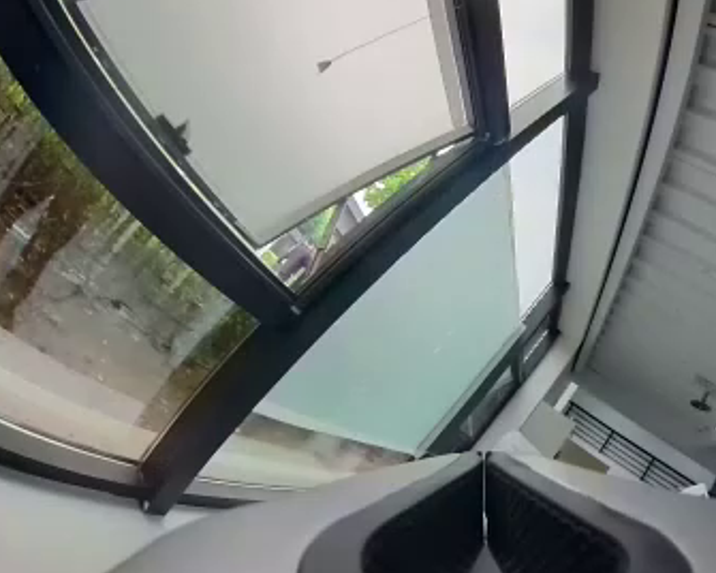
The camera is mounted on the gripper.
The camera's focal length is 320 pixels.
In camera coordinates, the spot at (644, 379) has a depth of 257 centimeters.
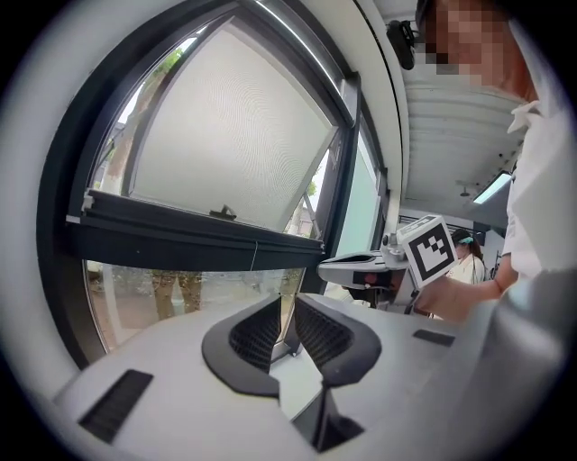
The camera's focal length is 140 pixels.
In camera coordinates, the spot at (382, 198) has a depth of 201 centimeters.
